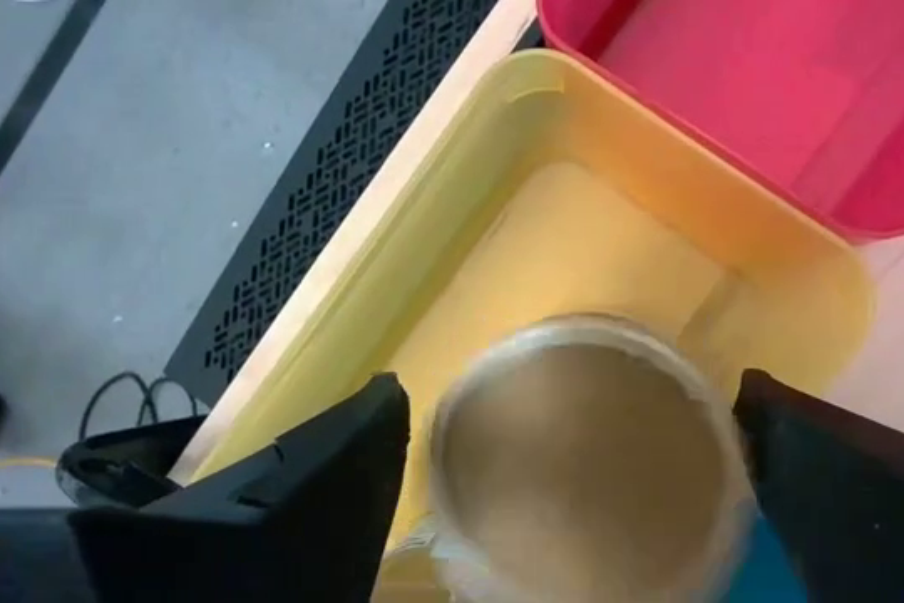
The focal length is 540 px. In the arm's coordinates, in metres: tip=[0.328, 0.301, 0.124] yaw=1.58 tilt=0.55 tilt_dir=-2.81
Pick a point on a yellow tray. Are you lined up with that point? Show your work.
Yellow tray: at (484, 220)
Where the gripper would land: (570, 401)
Offset right in the image ≈ -0.044 m
Offset up in the image ≈ 0.073 m
Image right, in the arm's axes = (cos(yaw), sin(yaw)) = (cos(1.58), sin(1.58)) = (-0.009, 1.000)
Image up, in the arm's axes = (-sin(yaw), cos(yaw)) = (-1.000, -0.009)
Move = offset right * image right + offset up * image up = -0.044 * (-0.009, 1.000) + 0.073 * (-1.000, -0.009) = (-0.073, -0.045) m
Target = tip + move = (0.328, 0.301) + (-0.073, -0.045) = (0.255, 0.256) m
Length of the move = sqrt((-0.073)^2 + (-0.045)^2) = 0.086 m
Lined up (within 0.02 m)? 0.086 >= 0.02, so no
